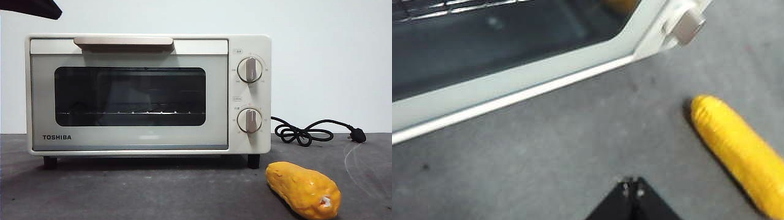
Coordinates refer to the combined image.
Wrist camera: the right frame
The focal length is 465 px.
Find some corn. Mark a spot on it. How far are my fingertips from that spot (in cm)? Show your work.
Where the fingertips would meet: pixel (636, 211), depth ≈ 12.3 cm
Corn: pixel (749, 155), depth ≈ 40.1 cm
Forward = object depth - fingertip depth = 40.1 - 12.3 = 27.8 cm
Right of the fingertips ≈ 9.9 cm
Down from the fingertips ≈ 1.9 cm
Straight-line distance = √(forward² + right² + down²) = √(27.8² + 9.9² + 1.9²) = 29.6 cm
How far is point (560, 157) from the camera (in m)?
0.358
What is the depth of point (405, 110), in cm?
26.5
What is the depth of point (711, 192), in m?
0.401
